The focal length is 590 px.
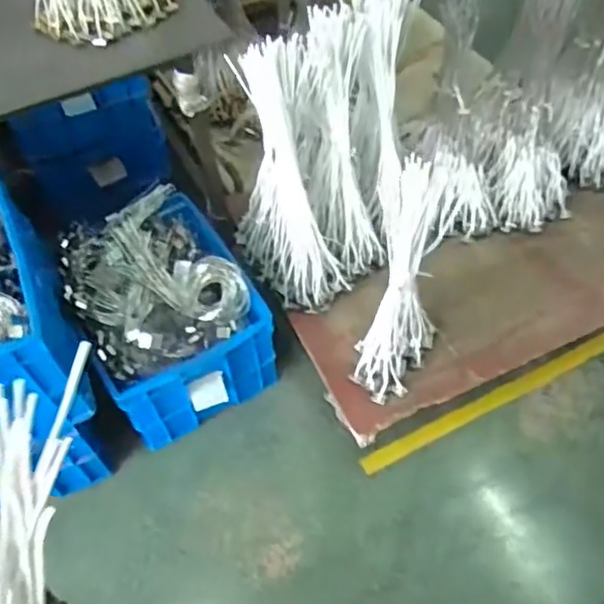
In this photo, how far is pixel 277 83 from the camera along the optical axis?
46.03 inches

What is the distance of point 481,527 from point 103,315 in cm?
104.6

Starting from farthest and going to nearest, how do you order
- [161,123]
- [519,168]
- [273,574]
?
1. [161,123]
2. [519,168]
3. [273,574]

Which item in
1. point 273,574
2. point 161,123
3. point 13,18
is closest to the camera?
point 13,18

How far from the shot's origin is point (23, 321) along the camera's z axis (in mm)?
1060

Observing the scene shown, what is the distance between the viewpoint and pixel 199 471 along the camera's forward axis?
4.919 feet

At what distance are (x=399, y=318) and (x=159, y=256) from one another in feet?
1.966

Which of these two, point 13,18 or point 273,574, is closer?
point 13,18

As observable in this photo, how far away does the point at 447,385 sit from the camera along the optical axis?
4.699 ft

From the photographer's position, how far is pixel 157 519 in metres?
1.424

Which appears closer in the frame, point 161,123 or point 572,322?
point 572,322

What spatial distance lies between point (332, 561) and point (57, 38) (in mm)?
1326

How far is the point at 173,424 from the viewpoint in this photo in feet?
4.881

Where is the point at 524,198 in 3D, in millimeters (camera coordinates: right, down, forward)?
(595, -277, 1578)

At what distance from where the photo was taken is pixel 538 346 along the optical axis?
1506mm

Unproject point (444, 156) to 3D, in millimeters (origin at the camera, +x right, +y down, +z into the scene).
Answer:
(374, -382, 1551)

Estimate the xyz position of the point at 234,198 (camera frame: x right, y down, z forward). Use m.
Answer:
(-0.200, -0.308, 1.756)

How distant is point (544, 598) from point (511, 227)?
3.053 feet

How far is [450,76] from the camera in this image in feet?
4.463

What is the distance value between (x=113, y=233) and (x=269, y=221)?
39.0cm

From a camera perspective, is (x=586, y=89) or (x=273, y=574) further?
(x=586, y=89)

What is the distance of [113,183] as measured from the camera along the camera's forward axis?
68.57 inches

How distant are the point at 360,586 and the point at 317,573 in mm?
105
